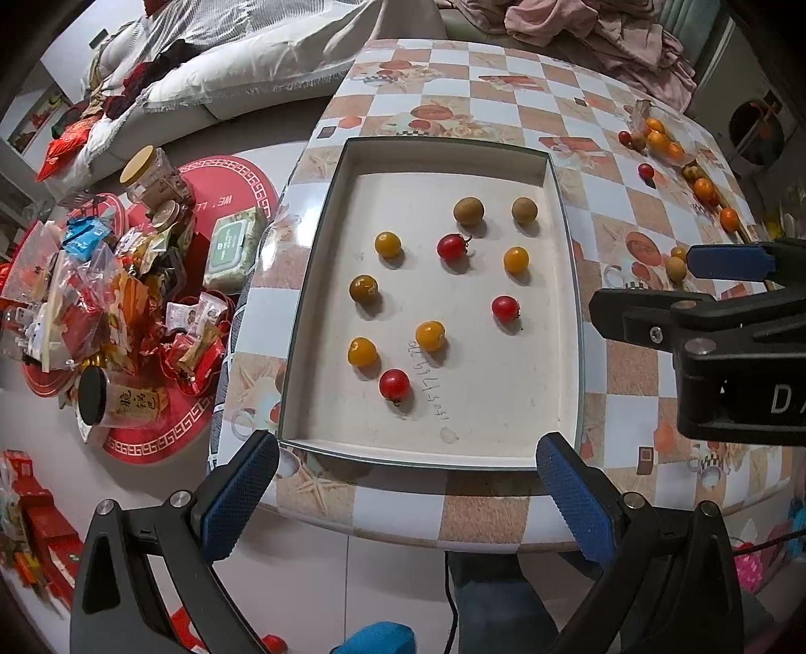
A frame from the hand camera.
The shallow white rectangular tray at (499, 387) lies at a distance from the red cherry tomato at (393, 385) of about 8 centimeters.
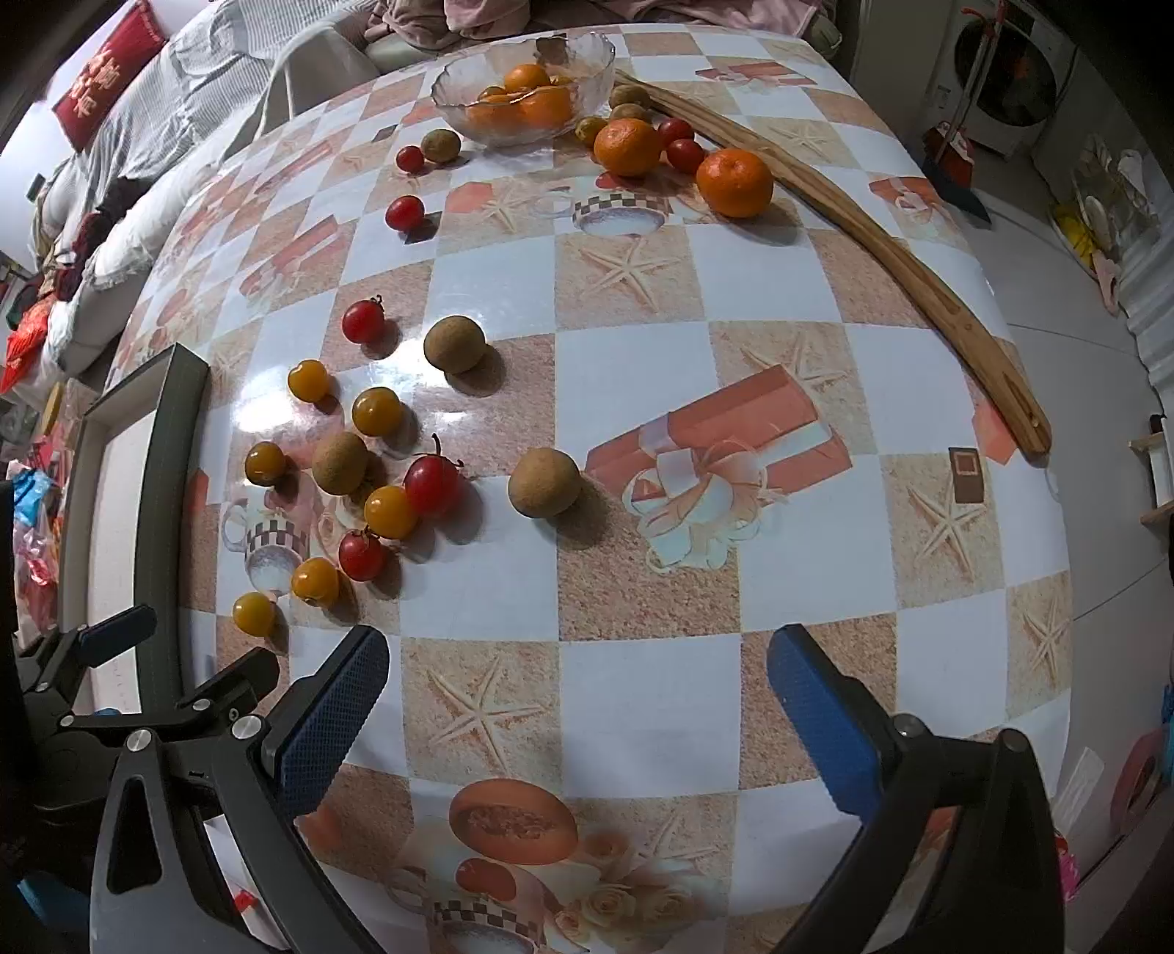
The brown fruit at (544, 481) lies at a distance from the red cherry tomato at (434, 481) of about 4 centimeters.
